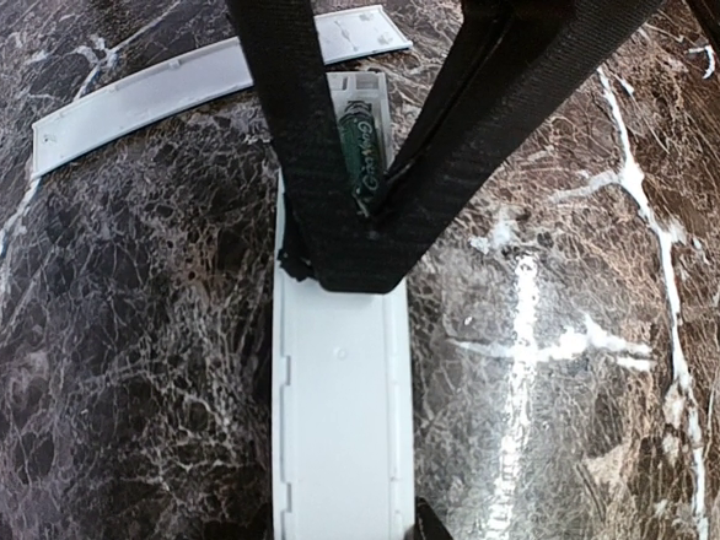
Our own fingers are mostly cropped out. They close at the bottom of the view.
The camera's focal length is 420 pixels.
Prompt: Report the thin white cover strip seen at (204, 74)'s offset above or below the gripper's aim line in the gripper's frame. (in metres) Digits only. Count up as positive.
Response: 0.106

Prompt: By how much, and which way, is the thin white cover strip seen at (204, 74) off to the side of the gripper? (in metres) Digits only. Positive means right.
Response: -0.051

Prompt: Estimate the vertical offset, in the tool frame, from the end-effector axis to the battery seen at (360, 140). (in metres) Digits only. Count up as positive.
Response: 0.082

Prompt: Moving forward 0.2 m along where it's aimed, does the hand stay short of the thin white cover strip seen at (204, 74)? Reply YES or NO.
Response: NO

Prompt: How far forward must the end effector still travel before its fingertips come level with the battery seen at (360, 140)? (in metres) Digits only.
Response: 0.041

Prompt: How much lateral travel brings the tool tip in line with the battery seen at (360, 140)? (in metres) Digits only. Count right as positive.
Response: 0.003

